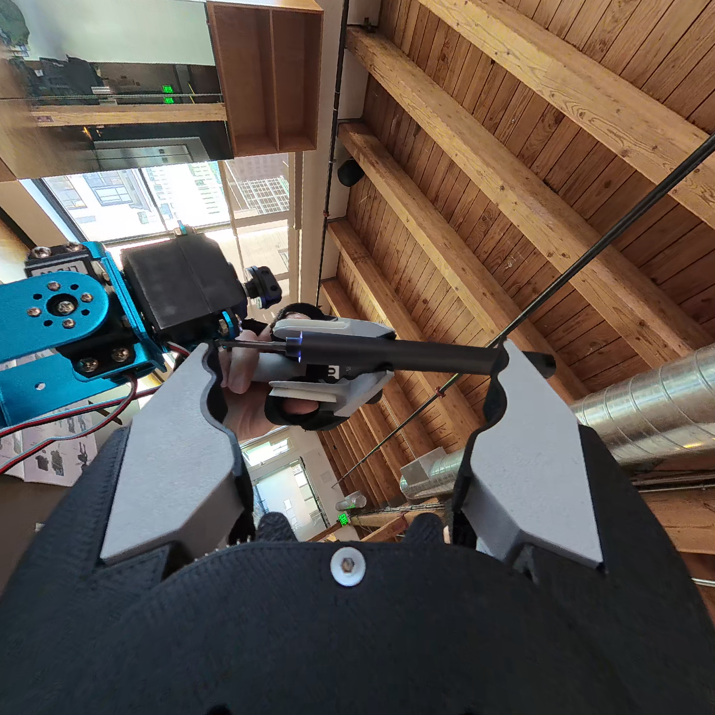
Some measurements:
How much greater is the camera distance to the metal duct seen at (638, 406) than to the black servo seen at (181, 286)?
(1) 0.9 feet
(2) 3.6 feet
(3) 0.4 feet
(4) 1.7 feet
2
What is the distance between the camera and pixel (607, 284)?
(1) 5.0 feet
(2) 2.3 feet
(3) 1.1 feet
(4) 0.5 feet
1
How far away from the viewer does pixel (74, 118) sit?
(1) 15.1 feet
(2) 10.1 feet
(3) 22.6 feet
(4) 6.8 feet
4
